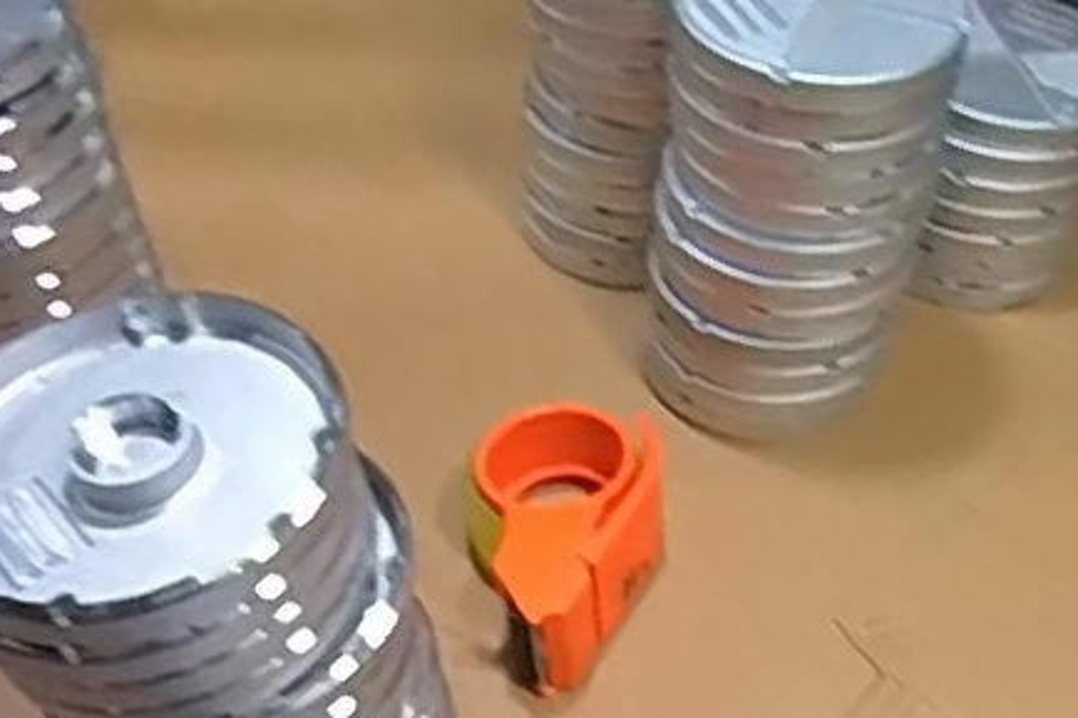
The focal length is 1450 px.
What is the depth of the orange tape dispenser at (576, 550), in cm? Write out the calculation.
Endpoints: (565, 403), (565, 693)
Actual size ≈ 14.1 cm
Size in the image = 693 − 403 = 290 px
Depth = focal length × actual size ÷ size in the image = 1450 × 14.1 ÷ 290 = 70.5 cm
